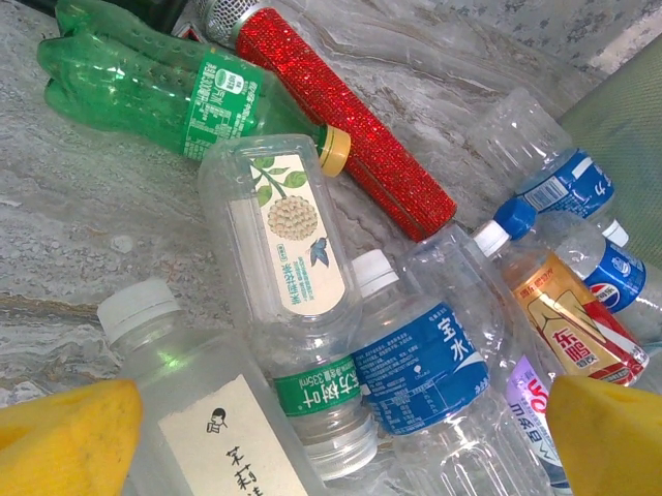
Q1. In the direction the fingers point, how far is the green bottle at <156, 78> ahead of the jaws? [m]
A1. Close to 0.142 metres.

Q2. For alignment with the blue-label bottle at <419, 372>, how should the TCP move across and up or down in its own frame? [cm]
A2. It's 3.7 centimetres to the right and 6.3 centimetres down.

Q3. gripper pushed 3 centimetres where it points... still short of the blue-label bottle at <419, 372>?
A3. Yes

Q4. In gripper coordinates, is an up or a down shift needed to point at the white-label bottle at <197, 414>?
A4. Move the gripper down.

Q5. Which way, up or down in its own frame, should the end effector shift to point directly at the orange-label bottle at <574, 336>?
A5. Shift down.

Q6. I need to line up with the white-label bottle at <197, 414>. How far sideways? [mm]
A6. Close to 51 millimetres to the left.

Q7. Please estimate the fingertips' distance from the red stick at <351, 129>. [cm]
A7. About 20.7 centimetres.

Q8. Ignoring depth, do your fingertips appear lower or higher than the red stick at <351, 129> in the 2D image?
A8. The fingertips are lower in the 2D image.

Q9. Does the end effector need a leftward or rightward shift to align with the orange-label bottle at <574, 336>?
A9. It's right for the orange-label bottle at <574, 336>.

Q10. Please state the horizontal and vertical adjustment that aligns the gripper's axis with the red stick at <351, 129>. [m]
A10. The alignment correction needed for the red stick at <351, 129> in the tool frame is 0.006 metres to the right and 0.027 metres up.

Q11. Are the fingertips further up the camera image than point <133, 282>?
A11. No.

